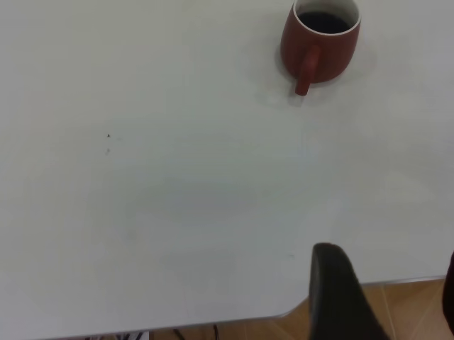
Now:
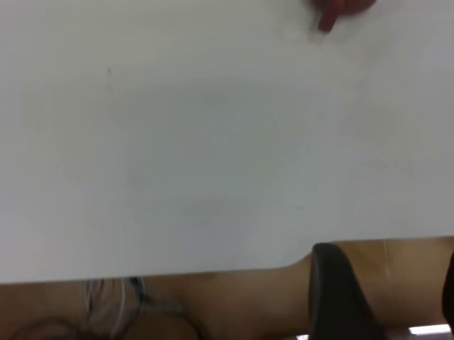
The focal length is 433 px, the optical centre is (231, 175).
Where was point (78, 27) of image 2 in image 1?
[80, 103]
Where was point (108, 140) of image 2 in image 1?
[106, 200]
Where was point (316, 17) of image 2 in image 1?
[292, 84]
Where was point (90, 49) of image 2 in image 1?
[90, 121]
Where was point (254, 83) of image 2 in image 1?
[241, 141]
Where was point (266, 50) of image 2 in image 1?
[250, 113]
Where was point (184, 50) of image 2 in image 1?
[176, 117]
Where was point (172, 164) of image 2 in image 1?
[167, 218]
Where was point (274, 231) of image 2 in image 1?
[269, 277]
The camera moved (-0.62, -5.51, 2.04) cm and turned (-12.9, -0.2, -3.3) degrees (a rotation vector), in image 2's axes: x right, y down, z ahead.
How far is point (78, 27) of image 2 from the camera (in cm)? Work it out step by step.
In image 1: (80, 103)
Lens distortion: small
Without the rotation = (80, 103) rotated by (12.9, 0.2, 3.3) degrees = (79, -12)
Parallax in y = -12 − 27 = -39 px
Pixels from centre = -12 − 175 = -187 px
Depth = (focal length × move down − pixels from centre × move ahead) ÷ parallax = (433 × (-5.51) − (-187) × 2.04) ÷ (-39) = (-2385.83 − (-381.48)) ÷ (-39) = -2004.35 ÷ (-39) = 51.4 cm
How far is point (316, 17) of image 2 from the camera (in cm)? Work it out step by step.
In image 1: (292, 84)
Lens distortion: small
Without the rotation = (292, 84) rotated by (12.9, 0.2, 3.3) degrees = (307, -21)
Parallax in y = -21 − 17 = -38 px
Pixels from centre = -21 − 175 = -196 px
Depth = (focal length × move down − pixels from centre × move ahead) ÷ parallax = (433 × (-5.51) − (-196) × 2.04) ÷ (-38) = (-2385.83 − (-399.84)) ÷ (-38) = -1985.99 ÷ (-38) = 52.3 cm
